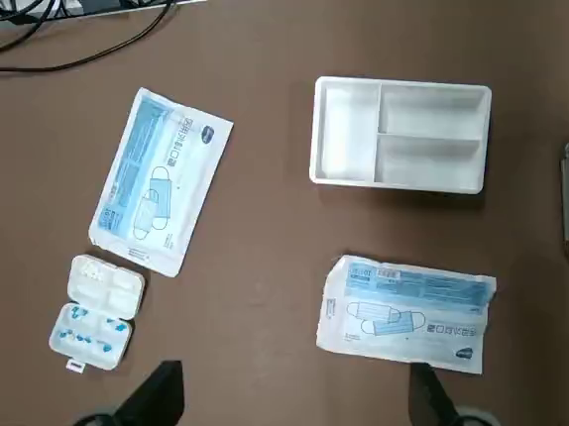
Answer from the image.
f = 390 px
Prompt: From where the fingers are now, what move reaches the white tray at (384, 134)? Give all three directions.
A: 9.3 cm right, then 15.4 cm up, then 40.7 cm forward B: 9.3 cm left, then 15.4 cm up, then 40.7 cm forward C: 9.3 cm right, then 15.4 cm down, then 40.7 cm forward D: 9.3 cm left, then 15.4 cm down, then 40.7 cm forward
Response: A: 9.3 cm right, then 15.4 cm up, then 40.7 cm forward

